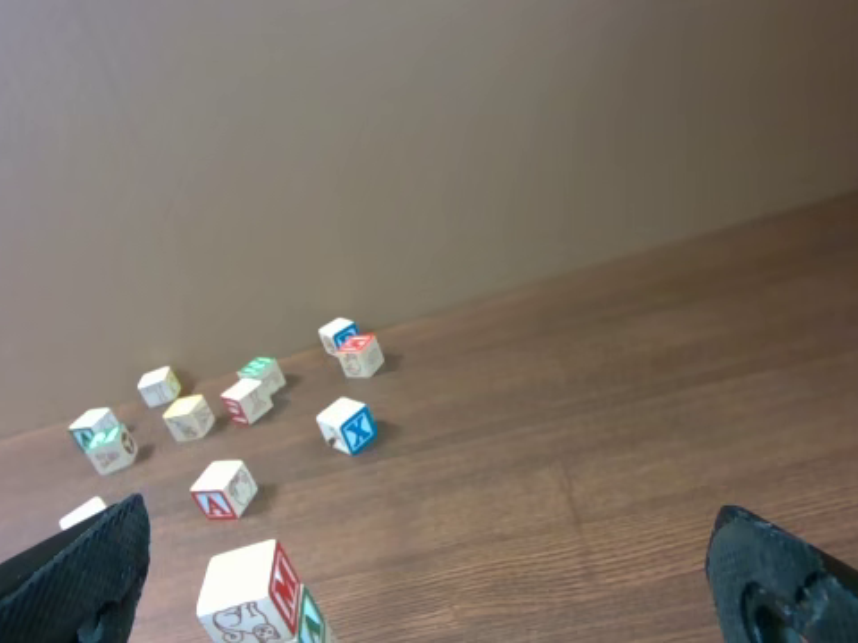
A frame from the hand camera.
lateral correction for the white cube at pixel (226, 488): Left.
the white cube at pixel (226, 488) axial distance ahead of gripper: 252 millimeters.
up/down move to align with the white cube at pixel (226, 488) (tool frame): 209 millimeters down.
